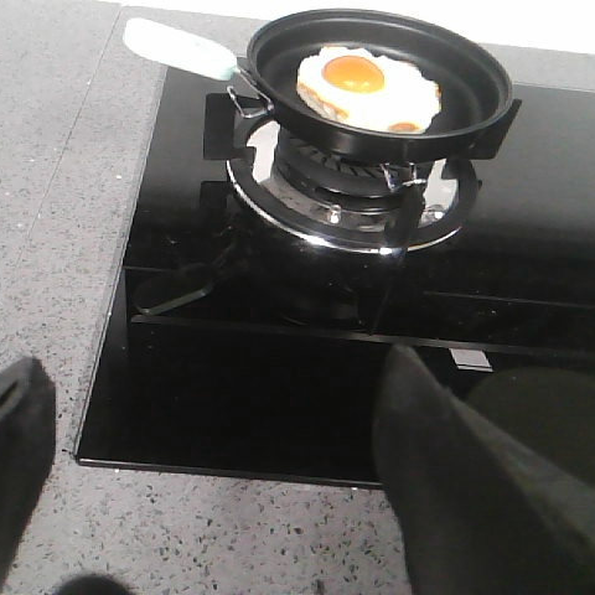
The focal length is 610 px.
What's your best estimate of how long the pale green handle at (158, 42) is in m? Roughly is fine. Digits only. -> 0.06
